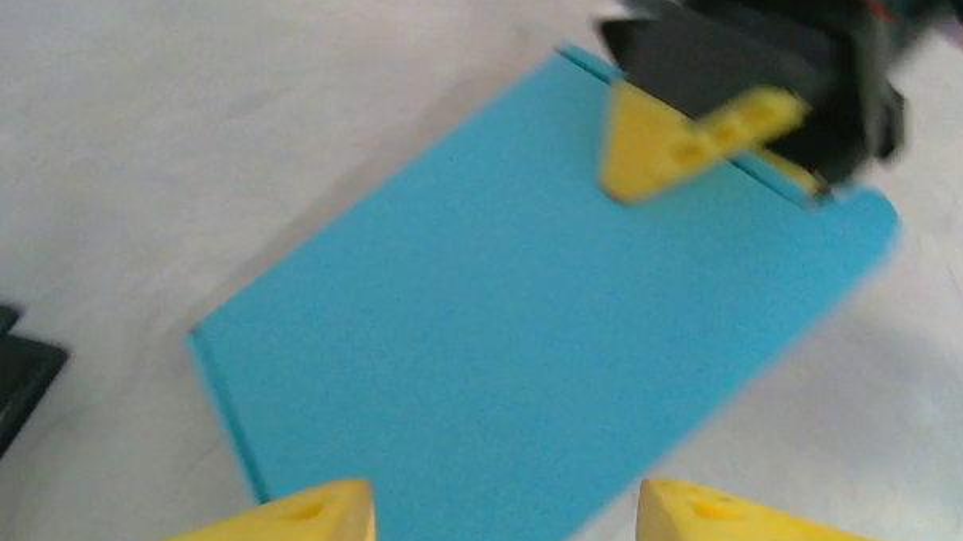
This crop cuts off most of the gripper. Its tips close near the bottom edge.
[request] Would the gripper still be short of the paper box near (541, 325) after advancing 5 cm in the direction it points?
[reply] Yes
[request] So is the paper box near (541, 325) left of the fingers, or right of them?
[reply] Right
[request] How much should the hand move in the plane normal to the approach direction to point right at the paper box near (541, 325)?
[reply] Right by 1.4 cm / down by 3.4 cm
